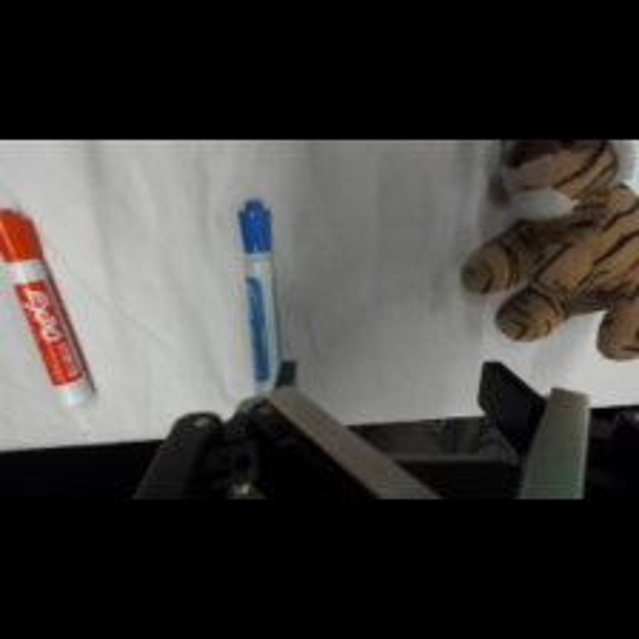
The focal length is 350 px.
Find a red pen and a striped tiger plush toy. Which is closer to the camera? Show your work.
Red pen: at (41, 306), depth ≈ 20.7 cm
Striped tiger plush toy: at (574, 243), depth ≈ 17.4 cm
Comparison: 17.4 < 20.7
Closer: striped tiger plush toy
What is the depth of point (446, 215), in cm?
22.1
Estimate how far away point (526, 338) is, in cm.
22.8
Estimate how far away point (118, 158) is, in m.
0.198
